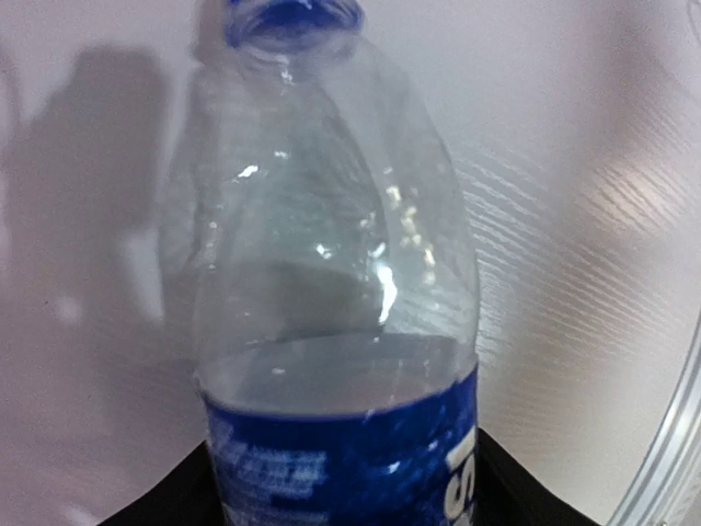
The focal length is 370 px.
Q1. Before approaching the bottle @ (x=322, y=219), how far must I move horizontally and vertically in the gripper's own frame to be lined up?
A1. 0.007 meters to the left, 0.053 meters up.

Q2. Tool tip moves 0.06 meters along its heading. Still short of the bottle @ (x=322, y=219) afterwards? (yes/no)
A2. No.

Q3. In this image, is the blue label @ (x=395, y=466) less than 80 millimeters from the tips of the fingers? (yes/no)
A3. Yes.

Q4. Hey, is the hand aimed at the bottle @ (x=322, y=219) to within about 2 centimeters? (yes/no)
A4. No.

